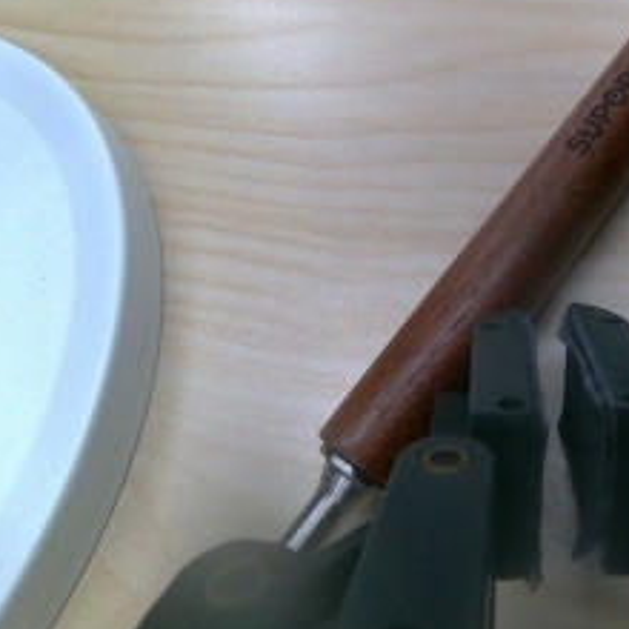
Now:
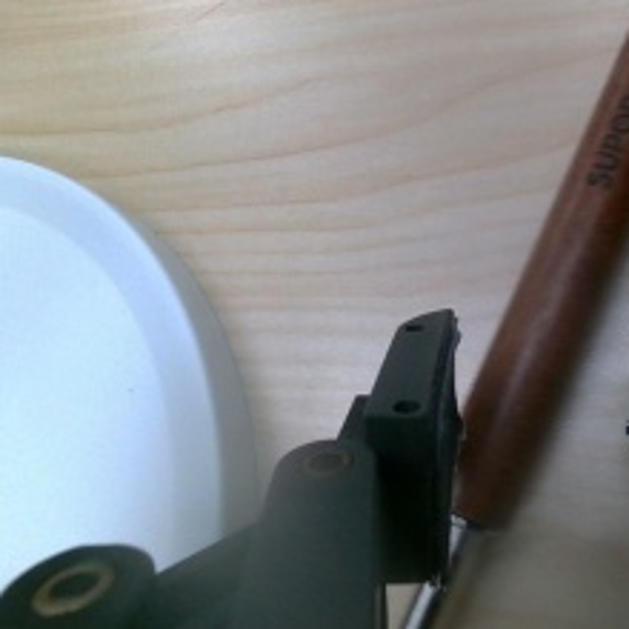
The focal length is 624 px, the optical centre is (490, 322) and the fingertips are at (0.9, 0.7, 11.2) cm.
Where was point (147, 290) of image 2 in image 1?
[88, 180]
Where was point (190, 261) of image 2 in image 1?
[147, 171]
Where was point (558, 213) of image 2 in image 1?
[531, 172]
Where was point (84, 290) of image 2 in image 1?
[31, 171]
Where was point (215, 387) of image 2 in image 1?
[129, 287]
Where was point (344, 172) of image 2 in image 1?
[326, 114]
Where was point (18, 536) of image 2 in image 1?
out of view
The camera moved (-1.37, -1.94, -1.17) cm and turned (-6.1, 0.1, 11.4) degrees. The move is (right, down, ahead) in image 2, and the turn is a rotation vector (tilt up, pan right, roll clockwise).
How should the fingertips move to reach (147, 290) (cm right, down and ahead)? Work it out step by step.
Match in image 1: (88, 180)
Lens distortion: small
With the camera's turn undone = (88, 180) rotated by (6.1, -0.1, -11.4) degrees = (50, 194)
Parallax in x = 50 - 147 = -97 px
Pixels from centre = 50 - 490 = -440 px
Depth = (focal length * move right - pixels from centre * move ahead) / parallax = (624 * (-1.37) - (-440) * (-1.17)) / (-97) = (-854.88 - 514.8) / (-97) = -1369.68 / (-97) = 14.1 cm
Right of the camera = (x - centre x) * depth / focal length = (147 - 490) * 14.1 / 624 = -7.8 cm
Down from the camera = (y - centre y) * depth / focal length = (290 - 322) * 14.1 / 624 = -0.7 cm
From the fingertips = (right, down, depth) - fingertips = (-7.8, -0.7, 14.1) - (0.9, 0.7, 11.2) = (-8.7, -1.4, 2.9) cm
Is that point where the fingertips would close? no
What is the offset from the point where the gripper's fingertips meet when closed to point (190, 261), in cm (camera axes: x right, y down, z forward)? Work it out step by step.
Match in image 1: (147, 171)
Lens distortion: small
With the camera's turn undone = (147, 171) rotated by (6.1, -0.1, -11.4) degrees = (106, 173)
Parallax in y = 173 - 261 = -88 px
Pixels from centre = 173 - 322 = -149 px
Depth = (focal length * move down - pixels from centre * move ahead) / parallax = (624 * (-1.94) - (-149) * (-1.17)) / (-88) = (-1210.56 - 174.33) / (-88) = -1384.89 / (-88) = 15.7 cm
Right of the camera = (x - centre x) * depth / focal length = (190 - 490) * 15.7 / 624 = -7.5 cm
Down from the camera = (y - centre y) * depth / focal length = (261 - 322) * 15.7 / 624 = -1.5 cm
From the fingertips = (right, down, depth) - fingertips = (-7.5, -1.5, 15.7) - (0.9, 0.7, 11.2) = (-8.4, -2.2, 4.5) cm
Is that point where the fingertips would close? no
